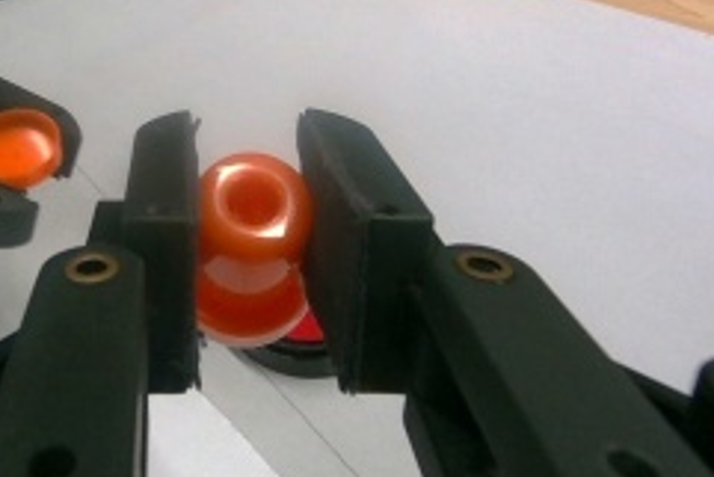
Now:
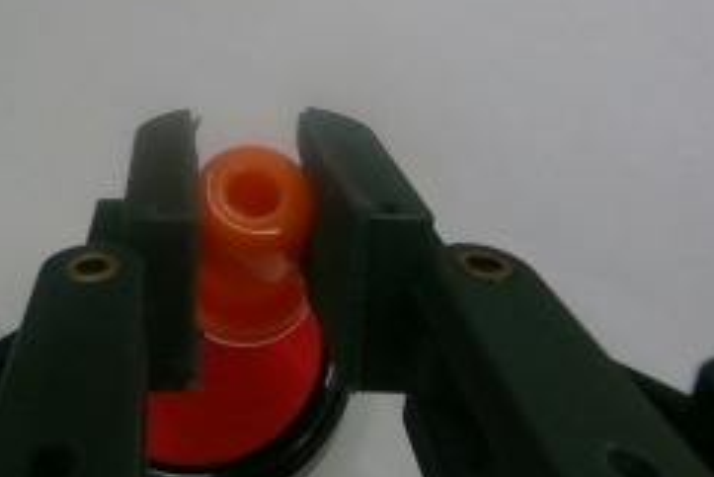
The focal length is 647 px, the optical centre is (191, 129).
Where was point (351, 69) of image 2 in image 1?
[410, 131]
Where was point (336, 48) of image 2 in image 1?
[400, 117]
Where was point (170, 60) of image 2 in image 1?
[281, 124]
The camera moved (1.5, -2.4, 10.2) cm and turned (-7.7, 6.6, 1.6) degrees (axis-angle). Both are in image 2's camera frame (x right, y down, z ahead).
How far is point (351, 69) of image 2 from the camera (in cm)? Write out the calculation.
In image 1: (410, 131)
Lens distortion: small
Without the rotation = (410, 131) rotated by (7.7, -6.6, -1.6) degrees = (330, 40)
Shift in y = 40 - 69 = -29 px
Pixels from centre = 40 - 129 = -89 px
Depth = (focal length * move down - pixels from centre * move ahead) / shift = (647 * (-2.4) - (-89) * 10.2) / (-29) = (-1552.8 - (-907.8)) / (-29) = -645 / (-29) = 22.2 cm
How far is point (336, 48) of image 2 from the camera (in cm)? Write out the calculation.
In image 1: (400, 117)
Lens distortion: small
Without the rotation = (400, 117) rotated by (7.7, -6.6, -1.6) degrees = (321, 26)
Shift in y = 26 - 48 = -22 px
Pixels from centre = 26 - 129 = -103 px
Depth = (focal length * move down - pixels from centre * move ahead) / shift = (647 * (-2.4) - (-103) * 10.2) / (-22) = (-1552.8 - (-1050.6)) / (-22) = -502.2 / (-22) = 22.8 cm
